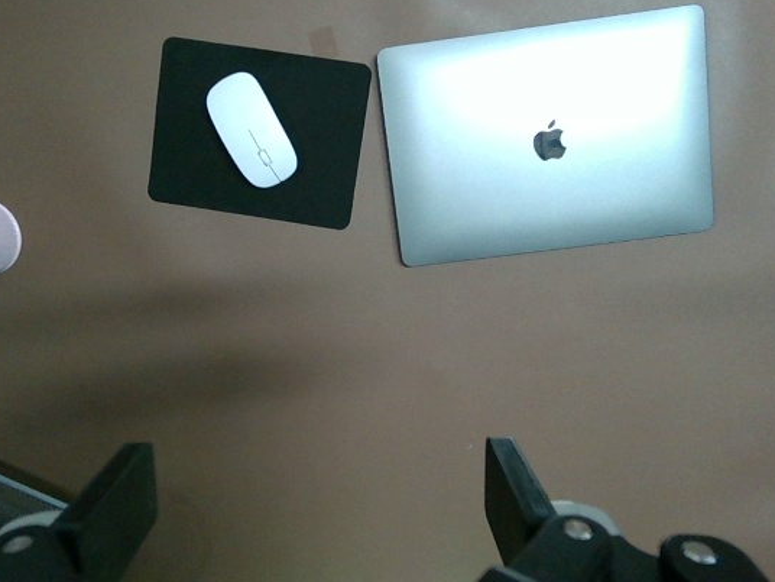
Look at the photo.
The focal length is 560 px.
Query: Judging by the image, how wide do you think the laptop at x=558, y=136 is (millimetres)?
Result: roughly 208 mm
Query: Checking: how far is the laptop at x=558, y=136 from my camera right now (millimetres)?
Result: roughly 531 mm
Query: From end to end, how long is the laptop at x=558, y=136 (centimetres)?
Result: roughly 30.0 cm
